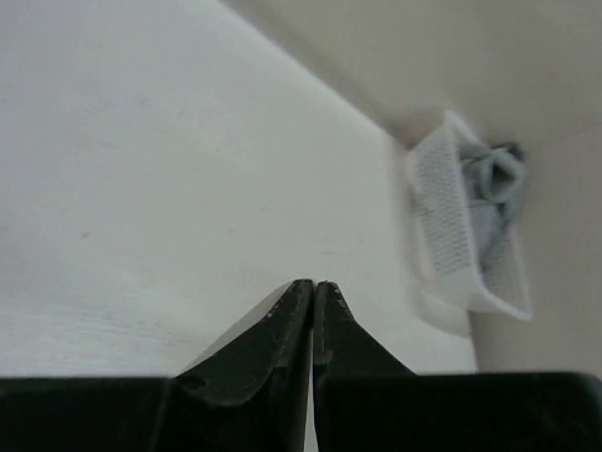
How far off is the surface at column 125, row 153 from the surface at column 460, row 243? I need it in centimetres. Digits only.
51.1

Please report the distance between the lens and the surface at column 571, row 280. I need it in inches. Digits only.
32.6

